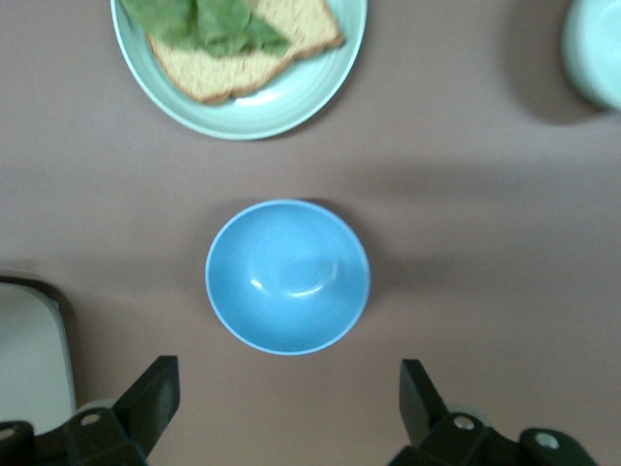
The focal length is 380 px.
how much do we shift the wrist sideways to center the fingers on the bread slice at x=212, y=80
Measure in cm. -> Left by 7.3 cm.
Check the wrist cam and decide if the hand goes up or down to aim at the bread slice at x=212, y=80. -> Up.
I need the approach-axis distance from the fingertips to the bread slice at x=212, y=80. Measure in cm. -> Approx. 15.7 cm.
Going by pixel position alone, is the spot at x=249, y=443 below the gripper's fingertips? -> Yes.
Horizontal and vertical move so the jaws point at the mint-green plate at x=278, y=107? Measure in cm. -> Left by 2.0 cm, then up by 15.9 cm.
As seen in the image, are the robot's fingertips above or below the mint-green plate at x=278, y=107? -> Below.
